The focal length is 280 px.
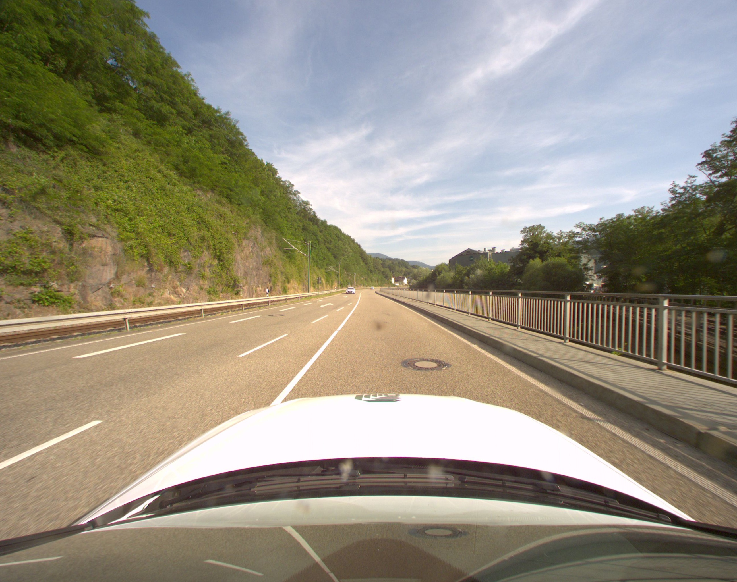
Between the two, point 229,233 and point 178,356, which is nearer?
point 178,356

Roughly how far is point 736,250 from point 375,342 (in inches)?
1322

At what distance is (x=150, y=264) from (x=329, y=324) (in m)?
16.7

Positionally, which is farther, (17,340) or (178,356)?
(17,340)

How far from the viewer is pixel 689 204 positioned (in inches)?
1307

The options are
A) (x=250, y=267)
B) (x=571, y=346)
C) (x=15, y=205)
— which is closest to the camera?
(x=571, y=346)

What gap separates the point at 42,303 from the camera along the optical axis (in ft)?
41.3

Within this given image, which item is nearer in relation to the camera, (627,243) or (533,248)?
(627,243)

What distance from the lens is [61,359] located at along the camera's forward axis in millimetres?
5754

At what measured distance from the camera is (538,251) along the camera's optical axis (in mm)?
53228

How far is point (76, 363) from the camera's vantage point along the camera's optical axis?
18.1 feet

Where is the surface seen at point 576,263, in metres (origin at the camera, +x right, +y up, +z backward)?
(32.55, 4.18, -44.24)

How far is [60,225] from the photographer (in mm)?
13611

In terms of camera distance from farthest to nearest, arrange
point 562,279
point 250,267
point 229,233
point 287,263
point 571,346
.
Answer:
point 287,263
point 562,279
point 250,267
point 229,233
point 571,346

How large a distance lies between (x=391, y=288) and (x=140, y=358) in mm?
46158

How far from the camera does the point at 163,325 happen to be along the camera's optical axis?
10977 millimetres

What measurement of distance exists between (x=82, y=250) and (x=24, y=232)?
7.69ft

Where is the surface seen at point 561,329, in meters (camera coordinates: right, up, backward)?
(4.57, -0.96, -6.71)

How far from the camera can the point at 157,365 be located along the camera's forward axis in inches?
209

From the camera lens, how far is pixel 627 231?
3435cm

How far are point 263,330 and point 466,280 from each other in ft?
214

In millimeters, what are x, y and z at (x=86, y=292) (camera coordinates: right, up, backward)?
(-15223, -186, -14608)

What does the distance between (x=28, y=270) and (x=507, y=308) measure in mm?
20049
